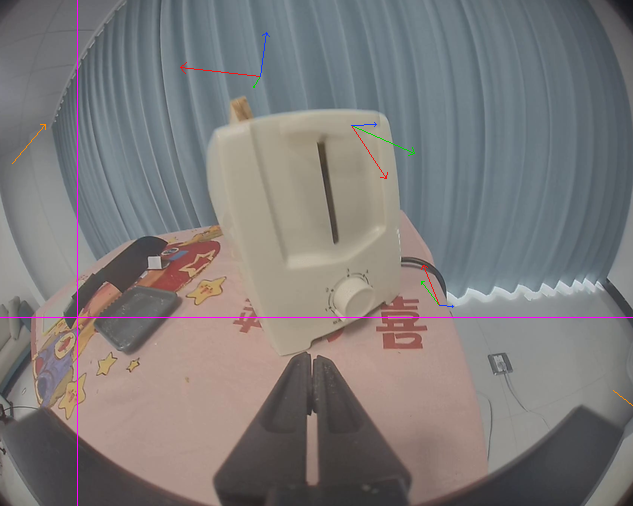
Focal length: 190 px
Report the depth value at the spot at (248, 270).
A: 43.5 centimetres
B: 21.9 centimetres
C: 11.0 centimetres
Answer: C
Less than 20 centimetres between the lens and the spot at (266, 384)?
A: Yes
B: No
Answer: A
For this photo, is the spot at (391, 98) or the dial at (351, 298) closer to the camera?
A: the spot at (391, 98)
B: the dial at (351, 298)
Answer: B
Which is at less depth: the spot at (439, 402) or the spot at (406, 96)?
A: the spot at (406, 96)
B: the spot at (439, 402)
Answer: B
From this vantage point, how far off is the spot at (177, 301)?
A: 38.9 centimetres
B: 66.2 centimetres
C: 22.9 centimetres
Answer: C
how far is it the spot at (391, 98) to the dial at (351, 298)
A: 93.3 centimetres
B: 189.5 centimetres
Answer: A
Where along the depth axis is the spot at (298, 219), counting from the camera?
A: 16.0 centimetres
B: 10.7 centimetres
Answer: B
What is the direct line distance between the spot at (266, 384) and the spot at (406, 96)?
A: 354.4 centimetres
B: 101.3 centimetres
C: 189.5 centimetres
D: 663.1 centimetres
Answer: B
